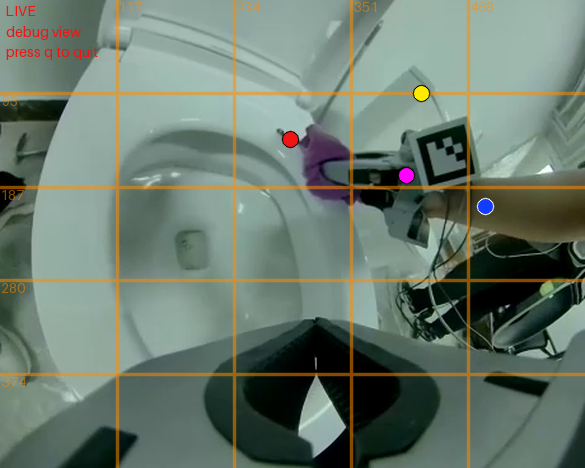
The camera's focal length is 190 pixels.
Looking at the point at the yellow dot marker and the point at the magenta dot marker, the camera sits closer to the point at the magenta dot marker.
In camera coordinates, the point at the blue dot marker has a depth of 17.6cm.
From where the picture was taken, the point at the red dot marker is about 29.3cm away.
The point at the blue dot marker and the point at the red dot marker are 30.0cm apart.
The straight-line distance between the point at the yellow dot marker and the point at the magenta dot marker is 51.6cm.
